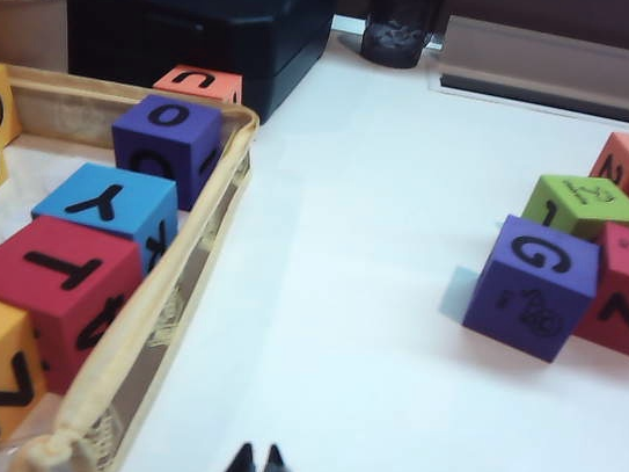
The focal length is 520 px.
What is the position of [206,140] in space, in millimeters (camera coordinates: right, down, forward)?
(-68, -60, 335)

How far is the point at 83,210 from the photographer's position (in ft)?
0.810

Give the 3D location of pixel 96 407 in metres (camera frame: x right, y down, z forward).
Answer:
(-0.072, 0.057, 0.173)

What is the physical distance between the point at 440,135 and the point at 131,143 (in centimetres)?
29.4

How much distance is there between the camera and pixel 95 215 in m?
0.245

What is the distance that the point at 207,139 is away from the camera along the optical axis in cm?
33.7

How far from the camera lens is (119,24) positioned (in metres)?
0.415

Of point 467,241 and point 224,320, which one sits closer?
point 224,320

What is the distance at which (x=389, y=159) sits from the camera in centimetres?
44.8

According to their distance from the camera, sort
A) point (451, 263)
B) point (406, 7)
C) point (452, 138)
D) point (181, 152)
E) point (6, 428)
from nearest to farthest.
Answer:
1. point (6, 428)
2. point (181, 152)
3. point (451, 263)
4. point (452, 138)
5. point (406, 7)

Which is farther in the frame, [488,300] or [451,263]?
[451,263]

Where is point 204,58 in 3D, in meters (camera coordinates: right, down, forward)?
(-0.085, -0.137, 0.412)

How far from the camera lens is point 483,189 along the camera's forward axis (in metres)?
0.429

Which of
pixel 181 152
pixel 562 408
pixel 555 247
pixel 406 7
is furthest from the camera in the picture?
pixel 406 7

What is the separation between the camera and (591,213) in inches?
12.57

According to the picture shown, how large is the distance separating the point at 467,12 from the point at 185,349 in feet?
1.936

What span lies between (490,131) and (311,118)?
180mm

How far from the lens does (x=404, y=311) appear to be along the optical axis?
30.0 centimetres

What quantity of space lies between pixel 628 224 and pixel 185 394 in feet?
0.898

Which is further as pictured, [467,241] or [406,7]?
[406,7]

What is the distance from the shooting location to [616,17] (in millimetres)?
652

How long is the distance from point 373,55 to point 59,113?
15.18 inches

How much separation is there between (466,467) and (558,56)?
57.9 centimetres
